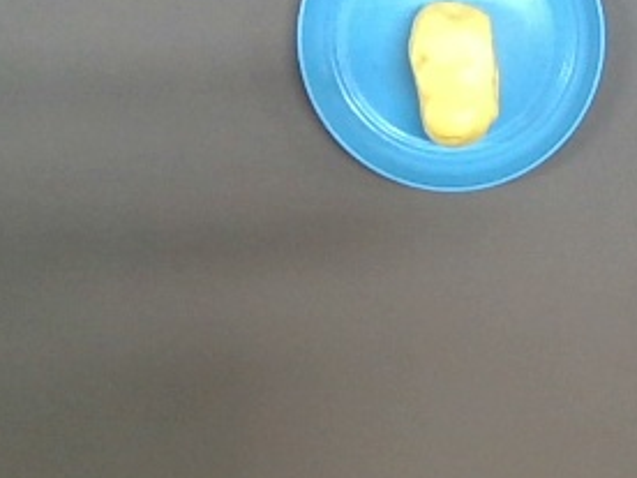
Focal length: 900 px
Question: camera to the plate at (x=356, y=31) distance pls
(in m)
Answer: About 0.582 m from the camera.

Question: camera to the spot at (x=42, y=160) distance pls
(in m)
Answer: About 0.649 m from the camera.

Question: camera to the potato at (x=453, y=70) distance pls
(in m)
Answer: About 0.535 m from the camera.

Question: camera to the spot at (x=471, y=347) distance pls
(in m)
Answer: About 0.645 m from the camera.

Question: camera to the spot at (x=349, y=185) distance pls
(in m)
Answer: About 0.621 m from the camera.

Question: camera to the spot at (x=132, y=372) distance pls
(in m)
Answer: About 0.690 m from the camera.

